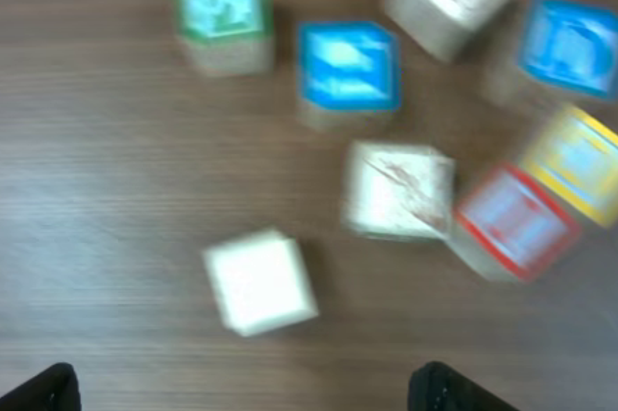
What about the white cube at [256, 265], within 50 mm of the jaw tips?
nope
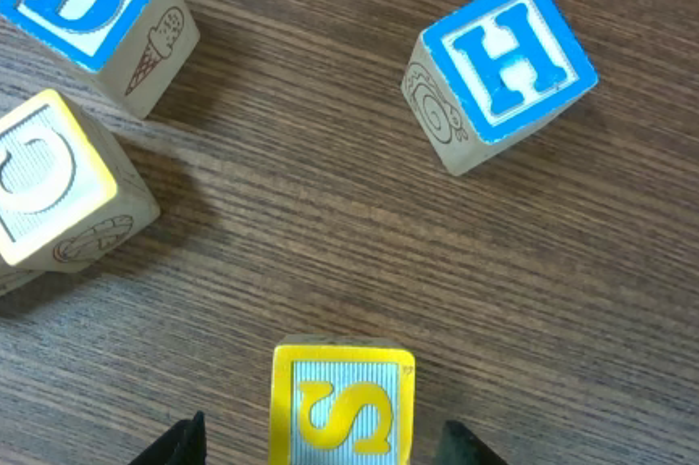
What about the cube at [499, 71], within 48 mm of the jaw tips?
nope
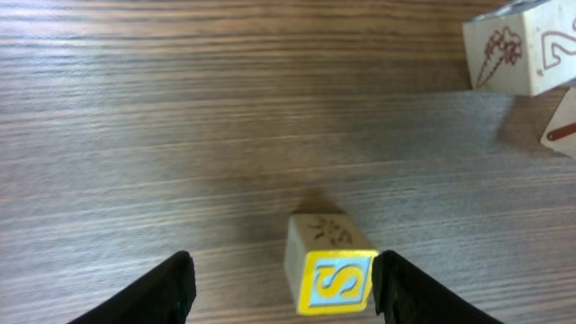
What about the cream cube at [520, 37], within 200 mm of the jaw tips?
yep
